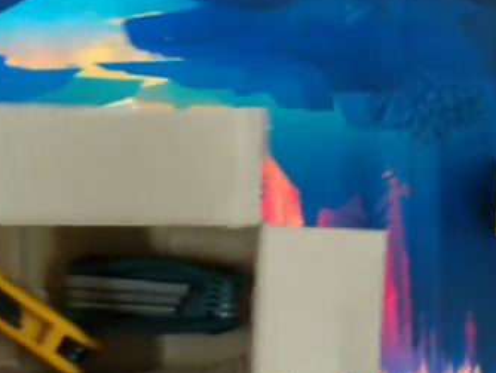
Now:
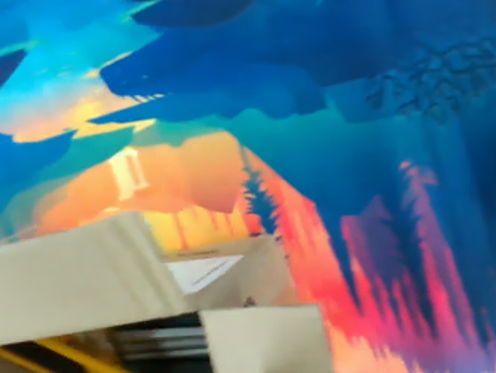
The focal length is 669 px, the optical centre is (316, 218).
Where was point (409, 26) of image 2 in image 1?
[415, 61]
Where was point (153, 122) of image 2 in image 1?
[164, 81]
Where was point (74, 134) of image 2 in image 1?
[77, 72]
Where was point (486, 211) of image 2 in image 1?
[443, 228]
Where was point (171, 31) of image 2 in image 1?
[207, 5]
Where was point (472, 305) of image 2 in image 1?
[416, 308]
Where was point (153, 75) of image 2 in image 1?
[177, 39]
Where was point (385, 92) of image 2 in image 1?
[387, 108]
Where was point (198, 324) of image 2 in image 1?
[167, 278]
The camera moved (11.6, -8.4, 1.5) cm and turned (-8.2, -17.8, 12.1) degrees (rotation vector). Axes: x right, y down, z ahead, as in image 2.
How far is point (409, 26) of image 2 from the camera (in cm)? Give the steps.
Match in image 1: (415, 61)
Lens distortion: small
Without the rotation = (415, 61) rotated by (8.2, 17.8, -12.1) degrees = (602, -109)
Parallax in x = 602 - 409 = 193 px
Pixels from centre = 602 - 316 = 286 px
Depth = (focal length * move right - pixels from centre * move ahead) / parallax = (669 * 11.6 - 286 * 1.5) / 193 = (7760.4 - 429) / 193 = 7331.4 / 193 = 38.0 cm
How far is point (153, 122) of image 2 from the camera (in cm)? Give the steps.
Match in image 1: (164, 81)
Lens distortion: small
Without the rotation = (164, 81) rotated by (8.2, 17.8, -12.1) degrees = (336, -3)
Parallax in x = 336 - 153 = 183 px
Pixels from centre = 336 - 316 = 20 px
Depth = (focal length * move right - pixels from centre * move ahead) / parallax = (669 * 11.6 - 20 * 1.5) / 183 = (7760.4 - 30) / 183 = 7730.4 / 183 = 42.2 cm
